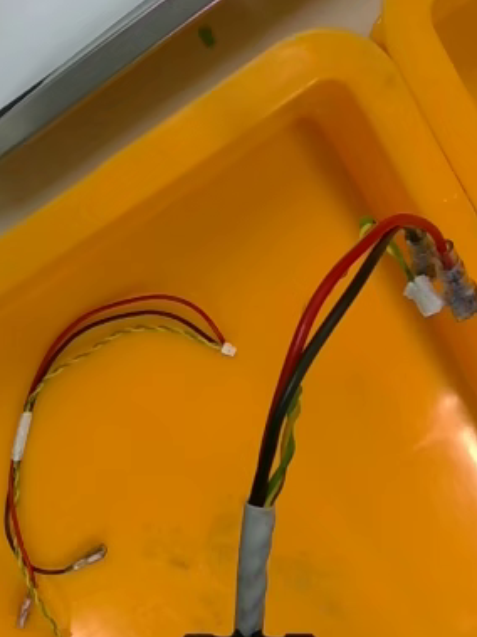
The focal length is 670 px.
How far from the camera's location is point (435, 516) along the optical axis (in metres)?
0.301

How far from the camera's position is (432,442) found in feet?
0.962

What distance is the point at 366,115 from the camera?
0.671 feet

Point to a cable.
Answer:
(306, 358)

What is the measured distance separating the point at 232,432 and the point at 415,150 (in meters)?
0.146

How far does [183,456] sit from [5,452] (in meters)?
0.079

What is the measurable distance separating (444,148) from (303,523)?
7.00 inches

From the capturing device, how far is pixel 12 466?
0.293 m

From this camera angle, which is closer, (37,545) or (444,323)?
(444,323)

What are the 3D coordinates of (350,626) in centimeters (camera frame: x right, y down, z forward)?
(5.3, 14.7, 31.2)

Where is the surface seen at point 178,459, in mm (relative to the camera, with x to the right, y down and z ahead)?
(-26, 63, 295)

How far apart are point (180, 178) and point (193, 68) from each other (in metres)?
0.078

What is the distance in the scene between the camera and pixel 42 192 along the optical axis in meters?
0.276

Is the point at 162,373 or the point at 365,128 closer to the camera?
the point at 365,128

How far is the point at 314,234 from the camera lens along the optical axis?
0.903 ft

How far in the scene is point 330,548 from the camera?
0.996 feet

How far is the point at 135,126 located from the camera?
0.888 feet

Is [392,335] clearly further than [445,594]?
No
